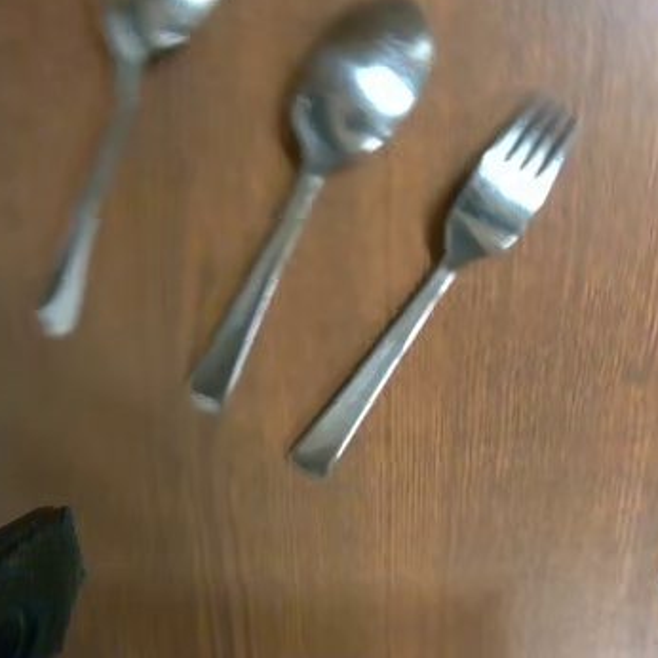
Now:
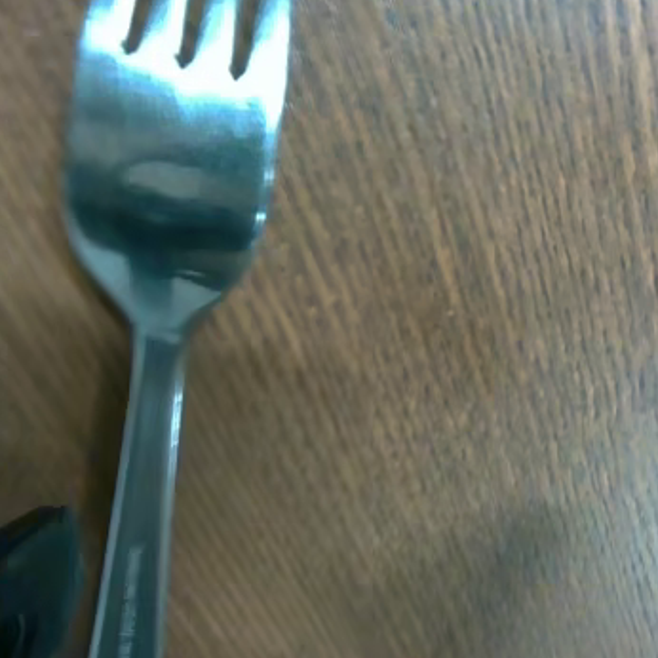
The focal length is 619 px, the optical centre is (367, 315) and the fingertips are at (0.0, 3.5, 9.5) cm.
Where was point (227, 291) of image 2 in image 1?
[485, 258]
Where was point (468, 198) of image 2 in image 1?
[586, 260]
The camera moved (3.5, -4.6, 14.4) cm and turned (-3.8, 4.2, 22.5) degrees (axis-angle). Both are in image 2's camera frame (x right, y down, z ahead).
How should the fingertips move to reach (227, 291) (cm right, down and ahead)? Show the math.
In image 1: (485, 258)
Lens distortion: small
With the camera's turn undone = (485, 258) rotated by (3.8, -4.2, -22.5) degrees = (402, 186)
Parallax in x = 402 - 227 = 175 px
Pixels from centre = 402 - 367 = 35 px
Depth = (focal length × move right - pixels from centre × move ahead) / parallax = (619 × 3.5 - 35 × 14.4) / 175 = (2166.5 - 504) / 175 = 1662.5 / 175 = 9.5 cm
Right of the camera = (x - centre x) × depth / focal length = (227 - 367) × 9.5 / 619 = -2.1 cm
Down from the camera = (y - centre y) × depth / focal length = (291 - 315) × 9.5 / 619 = -0.4 cm
From the fingertips = (right, down, depth) - fingertips = (-2.1, -0.4, 9.5) - (0.0, 3.5, 9.5) = (-2.1, -3.9, 0.0) cm
Would the fingertips close on that exact spot? no
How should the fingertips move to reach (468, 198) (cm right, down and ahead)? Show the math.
In image 1: (586, 260)
Lens distortion: small
With the camera's turn undone = (586, 260) rotated by (3.8, -4.2, -22.5) degrees = (495, 150)
Parallax in y = 150 - 198 = -48 px
Pixels from centre = 150 - 315 = -165 px
Depth = (focal length × move down - pixels from centre × move ahead) / parallax = (619 × (-4.6) - (-165) × 14.4) / (-48) = (-2847.4 - (-2376)) / (-48) = -471.4 / (-48) = 9.8 cm
Right of the camera = (x - centre x) × depth / focal length = (468 - 367) × 9.8 / 619 = 1.6 cm
Down from the camera = (y - centre y) × depth / focal length = (198 - 315) × 9.8 / 619 = -1.9 cm
From the fingertips = (right, down, depth) - fingertips = (1.6, -1.9, 9.8) - (0.0, 3.5, 9.5) = (1.6, -5.4, 0.3) cm
Would the fingertips close on that exact spot? no
